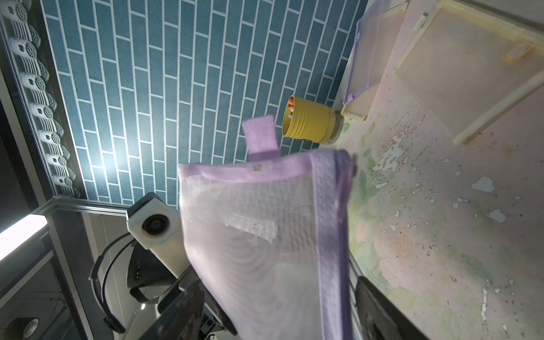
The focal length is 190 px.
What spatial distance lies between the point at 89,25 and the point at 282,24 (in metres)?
0.52

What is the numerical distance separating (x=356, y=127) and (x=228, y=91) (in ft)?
1.34

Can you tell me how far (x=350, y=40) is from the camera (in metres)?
0.60

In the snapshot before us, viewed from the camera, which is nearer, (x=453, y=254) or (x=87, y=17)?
(x=453, y=254)

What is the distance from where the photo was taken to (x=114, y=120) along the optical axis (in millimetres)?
623

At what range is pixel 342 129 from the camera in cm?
56.1

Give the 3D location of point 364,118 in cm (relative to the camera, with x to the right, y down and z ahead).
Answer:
(21.9, -13.1, 46.5)

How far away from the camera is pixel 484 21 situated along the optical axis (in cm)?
25.5

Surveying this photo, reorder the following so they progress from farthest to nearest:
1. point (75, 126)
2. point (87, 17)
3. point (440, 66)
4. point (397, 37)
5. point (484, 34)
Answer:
point (75, 126) → point (87, 17) → point (397, 37) → point (440, 66) → point (484, 34)

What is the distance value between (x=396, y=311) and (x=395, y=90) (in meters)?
0.43

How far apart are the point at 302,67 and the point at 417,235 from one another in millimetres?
544

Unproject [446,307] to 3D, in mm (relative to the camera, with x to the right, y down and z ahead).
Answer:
(226, 161, 250)

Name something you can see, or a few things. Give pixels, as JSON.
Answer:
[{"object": "mesh", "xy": [259, 235]}]

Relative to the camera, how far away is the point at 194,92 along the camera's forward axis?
2.016 feet

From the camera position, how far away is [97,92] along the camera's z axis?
22.84 inches

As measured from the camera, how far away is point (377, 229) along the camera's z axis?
0.38 meters

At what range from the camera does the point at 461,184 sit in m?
0.25

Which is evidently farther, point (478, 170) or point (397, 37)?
point (397, 37)
